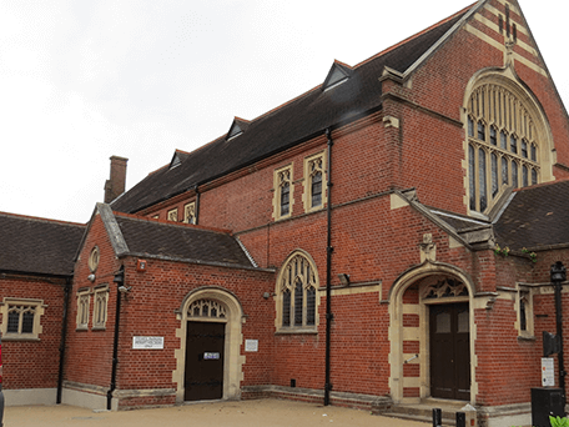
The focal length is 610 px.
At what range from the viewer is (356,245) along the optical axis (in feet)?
55.6

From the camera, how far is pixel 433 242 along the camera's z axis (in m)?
14.5

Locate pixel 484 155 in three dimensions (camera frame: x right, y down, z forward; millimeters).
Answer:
(6275, -1819, 18906)

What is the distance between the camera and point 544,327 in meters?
14.3

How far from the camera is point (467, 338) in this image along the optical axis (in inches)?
574

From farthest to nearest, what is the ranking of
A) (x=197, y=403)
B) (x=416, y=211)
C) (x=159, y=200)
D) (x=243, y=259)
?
(x=159, y=200) → (x=243, y=259) → (x=197, y=403) → (x=416, y=211)

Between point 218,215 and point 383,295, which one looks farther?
point 218,215

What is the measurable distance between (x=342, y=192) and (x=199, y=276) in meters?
4.97

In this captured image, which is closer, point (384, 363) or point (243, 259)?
point (384, 363)

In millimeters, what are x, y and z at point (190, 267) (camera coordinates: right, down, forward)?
(-2780, 1605, 18452)

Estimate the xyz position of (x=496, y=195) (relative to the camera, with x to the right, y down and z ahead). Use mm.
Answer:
(6611, -565, 18859)

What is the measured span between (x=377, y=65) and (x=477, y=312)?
10.4 meters

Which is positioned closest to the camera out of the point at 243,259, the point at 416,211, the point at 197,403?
the point at 416,211

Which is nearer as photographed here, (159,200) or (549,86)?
(549,86)

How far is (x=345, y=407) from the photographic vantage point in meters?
16.2

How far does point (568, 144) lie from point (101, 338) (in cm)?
1742

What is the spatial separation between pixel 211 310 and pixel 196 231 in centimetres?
357

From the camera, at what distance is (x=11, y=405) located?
20279 millimetres

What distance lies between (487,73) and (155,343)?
13095 mm

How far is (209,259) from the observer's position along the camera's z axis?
64.9 ft

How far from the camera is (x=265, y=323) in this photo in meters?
19.9

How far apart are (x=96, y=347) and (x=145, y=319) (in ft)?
7.67

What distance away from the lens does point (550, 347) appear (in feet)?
38.2
